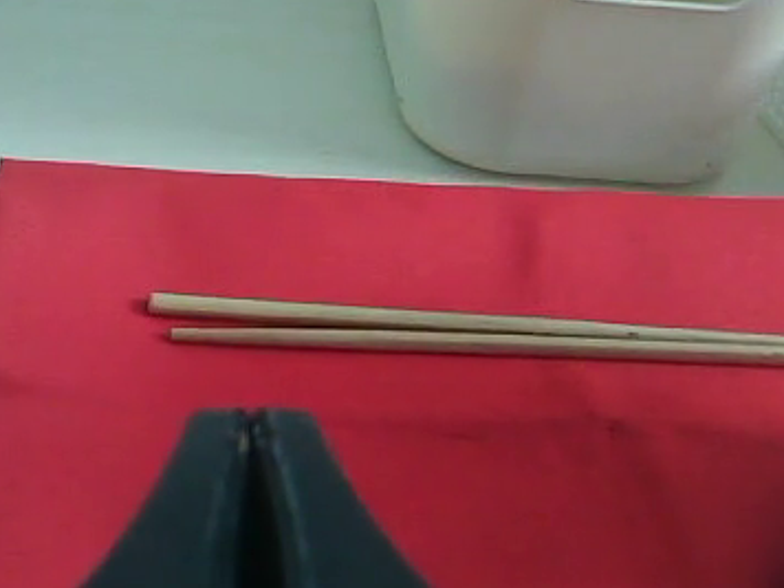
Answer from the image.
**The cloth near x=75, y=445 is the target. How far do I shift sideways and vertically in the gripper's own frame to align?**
The gripper should go 5.2 cm left and 10.9 cm down.

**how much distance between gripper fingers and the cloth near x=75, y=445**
21.2 cm, roughly.

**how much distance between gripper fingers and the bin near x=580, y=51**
35.3 cm, roughly.

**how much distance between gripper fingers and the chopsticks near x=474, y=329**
27.3 cm, roughly.

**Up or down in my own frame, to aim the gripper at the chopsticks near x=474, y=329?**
The gripper should go down.

